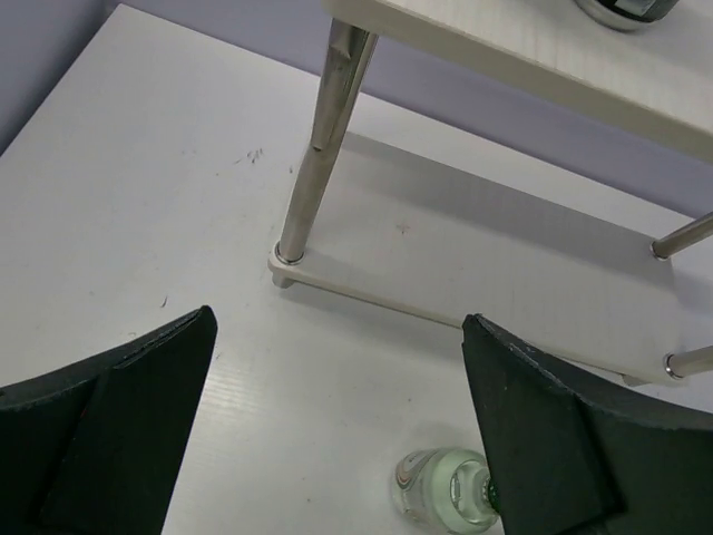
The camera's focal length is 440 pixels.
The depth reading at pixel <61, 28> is 520 millimetres.
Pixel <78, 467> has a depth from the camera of 77 millimetres.
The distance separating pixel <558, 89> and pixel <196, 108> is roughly 472 millimetres.
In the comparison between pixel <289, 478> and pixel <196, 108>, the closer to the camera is pixel <289, 478>.
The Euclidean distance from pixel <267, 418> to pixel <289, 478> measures 59 millimetres.
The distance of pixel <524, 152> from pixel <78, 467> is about 706 millimetres.
